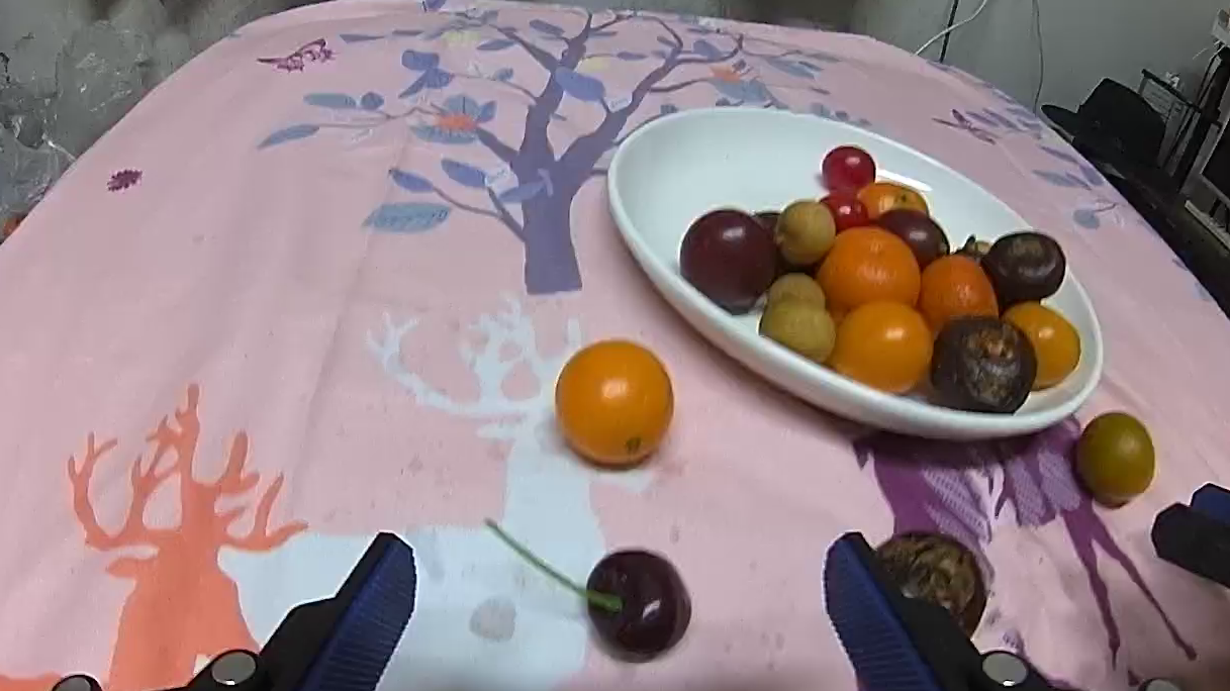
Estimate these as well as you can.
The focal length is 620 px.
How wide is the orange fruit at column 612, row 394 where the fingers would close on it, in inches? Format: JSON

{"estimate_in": 1.4}

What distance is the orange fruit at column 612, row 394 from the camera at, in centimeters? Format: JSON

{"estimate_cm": 18.5}

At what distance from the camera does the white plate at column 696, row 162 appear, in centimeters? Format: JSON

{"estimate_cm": 32.6}

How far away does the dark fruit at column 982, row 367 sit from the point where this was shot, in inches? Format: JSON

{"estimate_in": 7.7}

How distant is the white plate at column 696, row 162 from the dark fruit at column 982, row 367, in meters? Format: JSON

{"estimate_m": 0.195}

